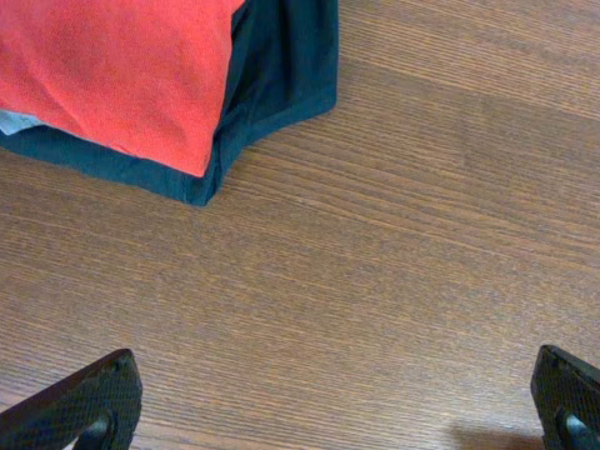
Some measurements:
**Question:** If a hand at the photo's centre retreats from the red garment near 109,66, does it go left or right?
[A] left [B] right
**Answer:** [B] right

**Question:** Would the red garment near 109,66 be cut away before the middle if you cropped the photo bit by bit from its left side?
[A] no [B] yes
**Answer:** [B] yes

